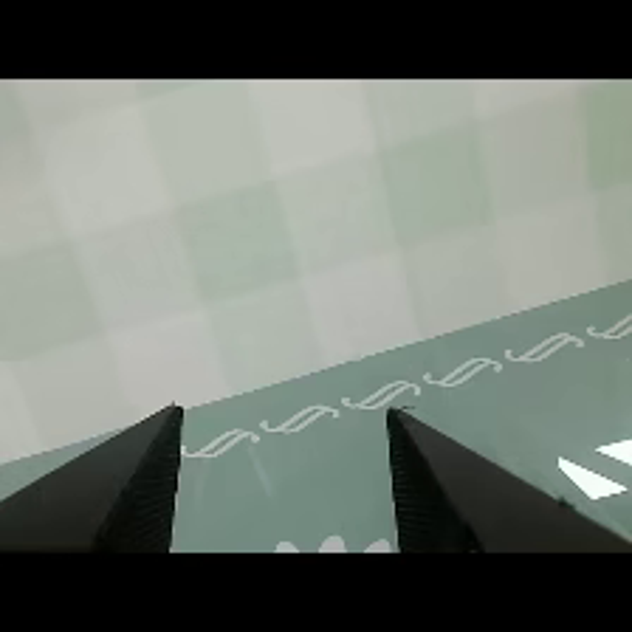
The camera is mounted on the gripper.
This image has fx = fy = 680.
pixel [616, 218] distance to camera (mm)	265
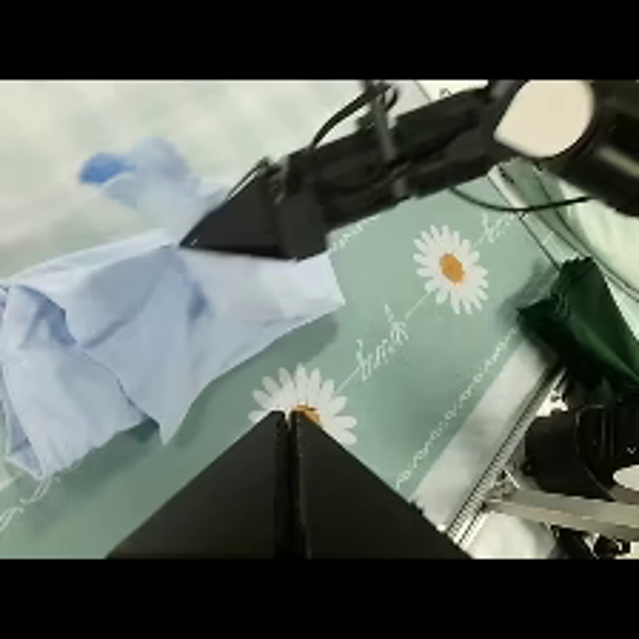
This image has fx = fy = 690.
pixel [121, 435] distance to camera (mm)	567
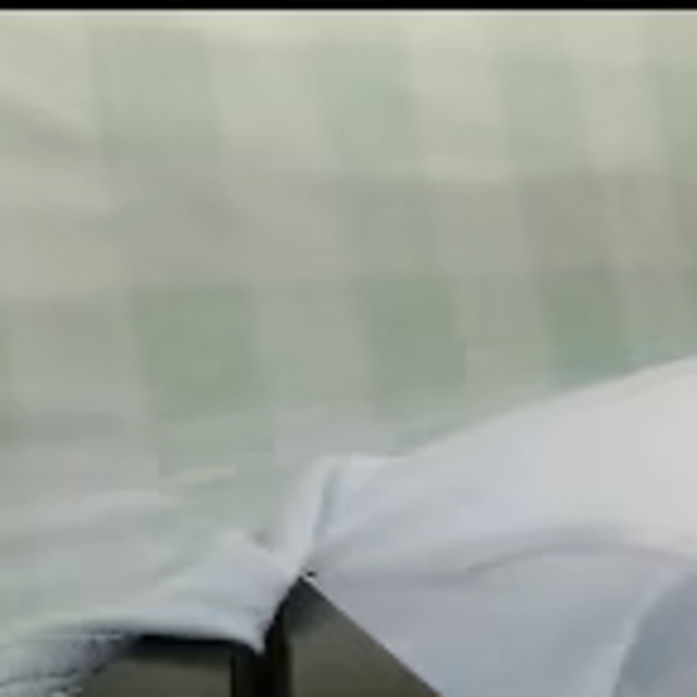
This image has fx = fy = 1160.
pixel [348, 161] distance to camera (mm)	374
